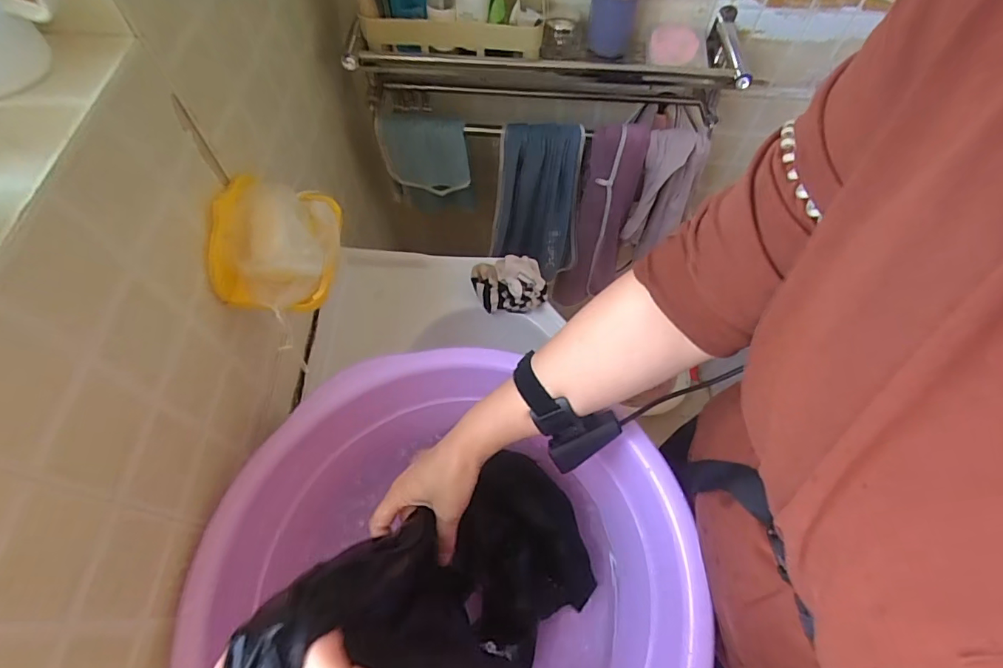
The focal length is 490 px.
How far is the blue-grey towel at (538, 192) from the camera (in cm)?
92.1
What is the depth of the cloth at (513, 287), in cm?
74.8
